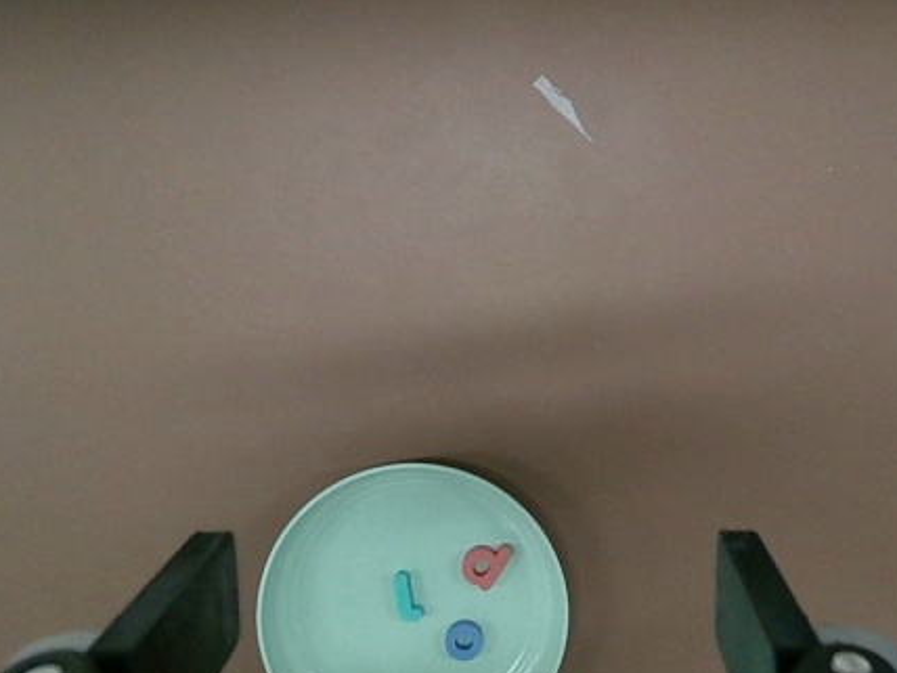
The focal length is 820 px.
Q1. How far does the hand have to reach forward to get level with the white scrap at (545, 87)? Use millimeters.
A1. 390 millimeters

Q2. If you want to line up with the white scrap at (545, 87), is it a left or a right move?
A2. Right

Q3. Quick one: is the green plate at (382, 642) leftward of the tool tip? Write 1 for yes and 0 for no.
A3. 1

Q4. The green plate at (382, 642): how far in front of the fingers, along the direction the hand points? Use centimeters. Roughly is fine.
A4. 35 centimeters

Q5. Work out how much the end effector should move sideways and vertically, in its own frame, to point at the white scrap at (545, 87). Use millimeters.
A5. Right: 20 millimeters / up: 131 millimeters

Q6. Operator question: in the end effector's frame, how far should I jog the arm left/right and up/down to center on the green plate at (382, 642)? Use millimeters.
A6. Left: 88 millimeters / down: 233 millimeters

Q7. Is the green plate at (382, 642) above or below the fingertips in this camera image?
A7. Below

